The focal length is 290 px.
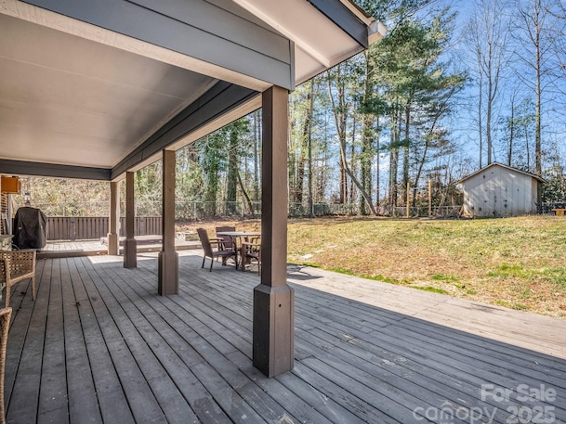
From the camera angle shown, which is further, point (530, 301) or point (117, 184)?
point (117, 184)

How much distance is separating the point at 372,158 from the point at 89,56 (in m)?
15.3

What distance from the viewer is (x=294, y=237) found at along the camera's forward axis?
964 cm

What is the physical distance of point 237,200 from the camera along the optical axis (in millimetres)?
15826

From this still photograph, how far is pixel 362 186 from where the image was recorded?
16.2m

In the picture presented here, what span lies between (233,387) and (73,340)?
181 cm

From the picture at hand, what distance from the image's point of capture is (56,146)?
538 cm

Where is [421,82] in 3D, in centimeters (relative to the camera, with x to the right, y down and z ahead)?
(654, -614, 1385)

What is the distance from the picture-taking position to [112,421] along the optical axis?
5.27ft

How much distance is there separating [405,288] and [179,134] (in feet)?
13.4

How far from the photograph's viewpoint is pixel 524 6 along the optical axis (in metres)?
8.41

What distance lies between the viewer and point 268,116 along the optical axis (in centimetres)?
213

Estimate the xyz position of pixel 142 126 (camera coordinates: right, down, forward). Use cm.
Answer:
(-205, -124, 421)

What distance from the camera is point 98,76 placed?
264 cm

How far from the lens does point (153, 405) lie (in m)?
1.74

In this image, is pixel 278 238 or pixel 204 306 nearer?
pixel 278 238

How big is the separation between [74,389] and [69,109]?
3120mm

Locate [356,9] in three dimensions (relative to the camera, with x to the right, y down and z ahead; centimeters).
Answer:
(51, -141, 205)

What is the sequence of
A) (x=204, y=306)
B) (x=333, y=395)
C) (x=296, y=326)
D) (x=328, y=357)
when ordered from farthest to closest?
(x=204, y=306) > (x=296, y=326) > (x=328, y=357) > (x=333, y=395)

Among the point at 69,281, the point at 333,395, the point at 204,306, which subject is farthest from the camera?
the point at 69,281

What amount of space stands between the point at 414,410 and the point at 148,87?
3418mm

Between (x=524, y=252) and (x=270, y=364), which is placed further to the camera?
(x=524, y=252)

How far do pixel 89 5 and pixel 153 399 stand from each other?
220 centimetres
